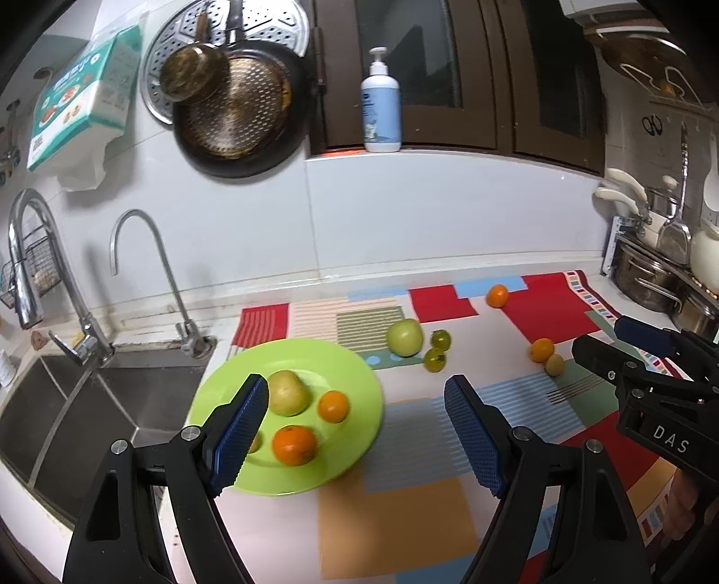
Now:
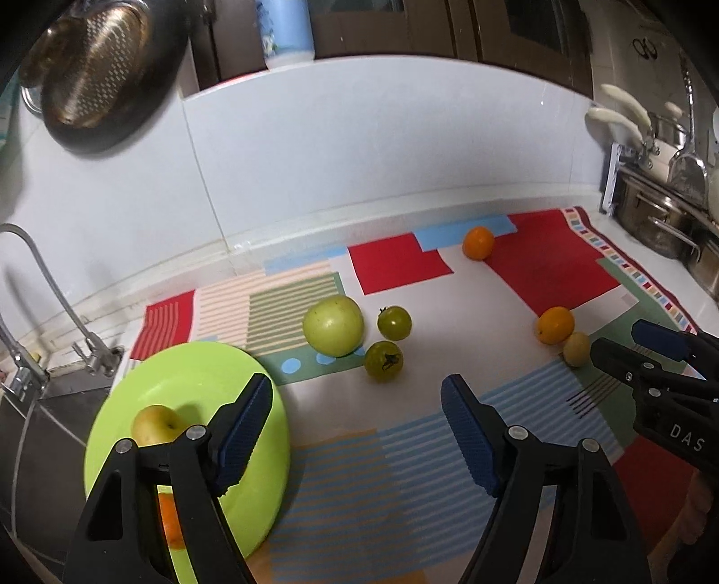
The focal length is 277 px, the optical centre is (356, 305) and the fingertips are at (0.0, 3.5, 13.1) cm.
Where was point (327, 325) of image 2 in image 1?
[403, 335]
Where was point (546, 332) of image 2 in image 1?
[536, 353]
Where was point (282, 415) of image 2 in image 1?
[377, 383]
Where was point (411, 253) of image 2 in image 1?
[450, 298]
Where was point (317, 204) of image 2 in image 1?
[391, 255]
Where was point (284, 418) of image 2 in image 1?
[378, 385]
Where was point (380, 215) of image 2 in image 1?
[433, 270]
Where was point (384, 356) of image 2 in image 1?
[437, 356]
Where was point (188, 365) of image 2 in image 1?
[300, 352]
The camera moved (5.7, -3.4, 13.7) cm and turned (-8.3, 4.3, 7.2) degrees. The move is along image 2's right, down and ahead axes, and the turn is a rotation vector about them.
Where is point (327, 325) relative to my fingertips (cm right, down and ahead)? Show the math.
In image 1: (403, 335)
Lens distortion: small
Corrected for the turn = (403, 335) rotated by (8.3, -4.3, -7.2) degrees = (383, 290)
Shift in x = 383 - 327 = 56 px
Pixels from centre = 383 - 356 = 27 px
Depth = (focal length * move right - pixels from centre * move ahead) / shift = (277 * 5.7 - 27 * 13.7) / 56 = (1578.9 - 369.9) / 56 = 1209 / 56 = 21.6 cm
Right of the camera = (x - centre x) * depth / focal length = (327 - 356) * 21.6 / 277 = -2.3 cm
Down from the camera = (y - centre y) * depth / focal length = (325 - 305) * 21.6 / 277 = 1.6 cm
Offset = (right, down, depth) - fingertips = (-2.3, 1.6, 21.6) - (0.0, 3.5, 13.1) = (-2.3, -1.9, 8.5) cm
Between the fingers? no
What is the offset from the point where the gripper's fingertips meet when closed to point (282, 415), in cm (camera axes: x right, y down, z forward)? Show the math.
In image 1: (377, 383)
Lens distortion: too large to triangulate
Depth by eye ~ 17.2 cm
Right of the camera ~ -5.0 cm
Down from the camera ~ 7.4 cm
Offset = (right, down, depth) - fingertips = (-5.0, 7.4, 17.2) - (0.0, 3.5, 13.1) = (-5.0, 3.9, 4.1) cm
Between the fingers? no
